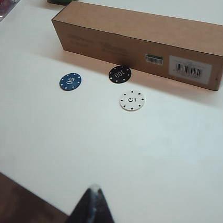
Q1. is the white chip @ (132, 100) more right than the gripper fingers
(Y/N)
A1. Y

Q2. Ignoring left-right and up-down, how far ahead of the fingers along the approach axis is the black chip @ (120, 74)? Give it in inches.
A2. around 11.9 inches

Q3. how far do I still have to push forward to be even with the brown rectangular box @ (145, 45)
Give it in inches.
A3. around 11.1 inches

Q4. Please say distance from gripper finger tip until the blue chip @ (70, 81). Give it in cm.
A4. around 32.9 centimetres

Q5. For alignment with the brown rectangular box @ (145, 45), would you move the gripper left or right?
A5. right

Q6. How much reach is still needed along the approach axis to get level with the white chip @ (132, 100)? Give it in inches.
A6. around 9.7 inches

